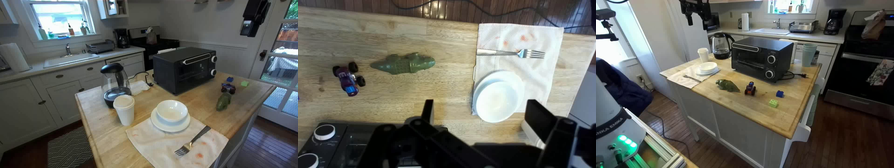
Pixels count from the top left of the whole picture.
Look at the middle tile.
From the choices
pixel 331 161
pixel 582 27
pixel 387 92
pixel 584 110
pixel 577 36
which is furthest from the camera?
pixel 582 27

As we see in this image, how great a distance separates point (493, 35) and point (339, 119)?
0.502m

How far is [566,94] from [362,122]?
0.682 m

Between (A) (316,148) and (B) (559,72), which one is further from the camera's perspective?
(B) (559,72)

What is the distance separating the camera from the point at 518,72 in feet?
1.746

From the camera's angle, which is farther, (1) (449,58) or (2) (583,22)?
(2) (583,22)

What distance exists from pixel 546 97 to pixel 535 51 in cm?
17.5

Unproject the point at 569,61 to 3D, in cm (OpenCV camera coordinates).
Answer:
(38.9, -7.6, 55.1)

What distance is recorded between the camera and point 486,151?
0.295 feet

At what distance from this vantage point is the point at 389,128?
106 mm

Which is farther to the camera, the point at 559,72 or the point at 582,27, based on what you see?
the point at 582,27

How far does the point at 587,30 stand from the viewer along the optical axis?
134.1cm

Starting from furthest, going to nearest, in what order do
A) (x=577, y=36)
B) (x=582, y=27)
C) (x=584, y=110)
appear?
(x=582, y=27) > (x=584, y=110) > (x=577, y=36)

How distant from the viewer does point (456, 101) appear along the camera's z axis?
21.22 inches

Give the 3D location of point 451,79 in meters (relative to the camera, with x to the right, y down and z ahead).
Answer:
(0.011, -0.017, 0.508)

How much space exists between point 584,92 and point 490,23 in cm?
96.8

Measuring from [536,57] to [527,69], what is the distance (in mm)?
44

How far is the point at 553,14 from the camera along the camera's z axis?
4.221ft

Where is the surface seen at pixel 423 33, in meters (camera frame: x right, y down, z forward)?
(-0.065, -0.136, 0.445)

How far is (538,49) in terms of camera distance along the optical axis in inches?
20.32

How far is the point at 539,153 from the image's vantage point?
88 millimetres

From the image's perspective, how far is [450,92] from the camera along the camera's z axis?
0.524 metres

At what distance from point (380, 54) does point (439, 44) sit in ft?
0.513
